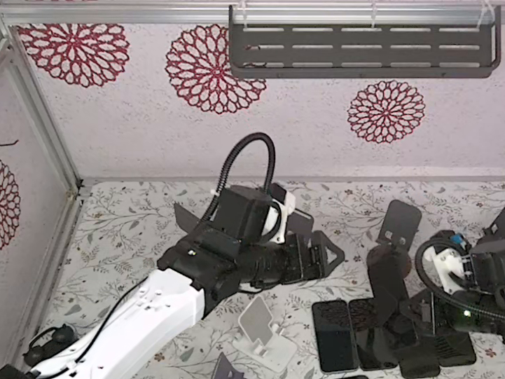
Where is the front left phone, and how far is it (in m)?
(336, 344), 0.958 m
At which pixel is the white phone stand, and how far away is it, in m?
(265, 340), 0.931 m
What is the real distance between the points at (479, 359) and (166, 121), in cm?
80.7
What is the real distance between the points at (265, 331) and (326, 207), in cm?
36.8
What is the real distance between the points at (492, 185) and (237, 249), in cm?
82.4
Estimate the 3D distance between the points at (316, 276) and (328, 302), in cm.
32.9
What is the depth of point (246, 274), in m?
0.674
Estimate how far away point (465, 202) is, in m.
1.205
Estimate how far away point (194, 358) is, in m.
0.955
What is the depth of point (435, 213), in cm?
118.5
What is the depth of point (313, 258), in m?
0.718
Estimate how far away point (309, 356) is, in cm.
95.6
